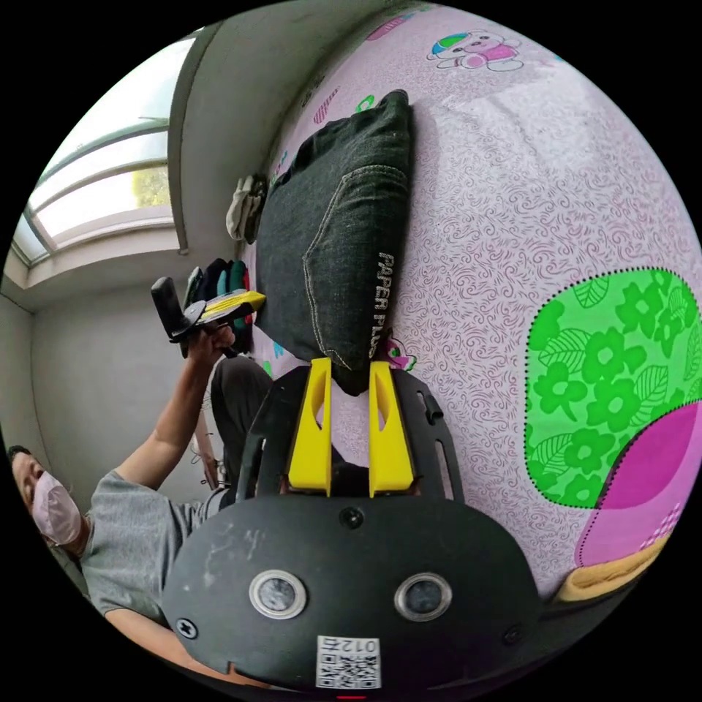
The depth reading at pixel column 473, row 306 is 4.4 inches.
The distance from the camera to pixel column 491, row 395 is 4.2 inches.
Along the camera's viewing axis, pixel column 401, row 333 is 6.4 inches out.
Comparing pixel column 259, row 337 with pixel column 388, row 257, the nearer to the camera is pixel column 388, row 257.
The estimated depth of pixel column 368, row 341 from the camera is 5.9 inches.
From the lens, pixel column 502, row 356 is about 3.9 inches away.
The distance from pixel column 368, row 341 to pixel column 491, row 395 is 3.6 inches.
